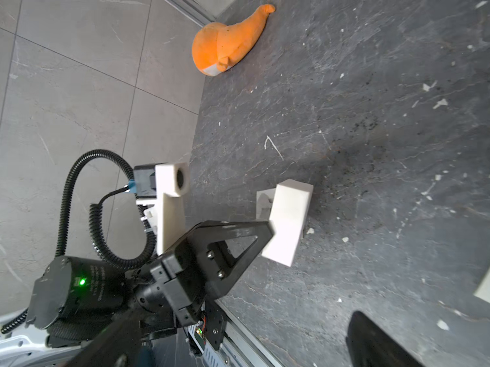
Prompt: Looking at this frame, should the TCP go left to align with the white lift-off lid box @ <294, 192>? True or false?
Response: False

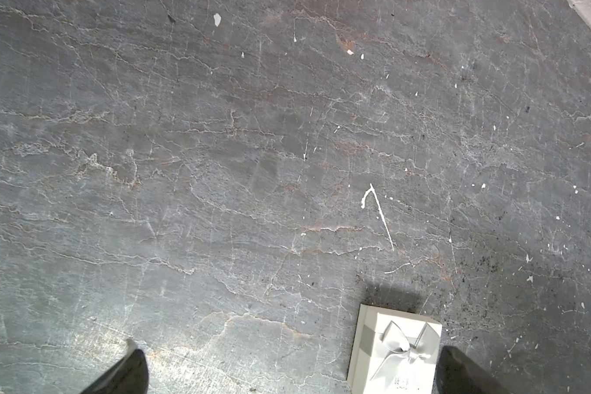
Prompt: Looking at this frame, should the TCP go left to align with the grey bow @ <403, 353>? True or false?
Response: False

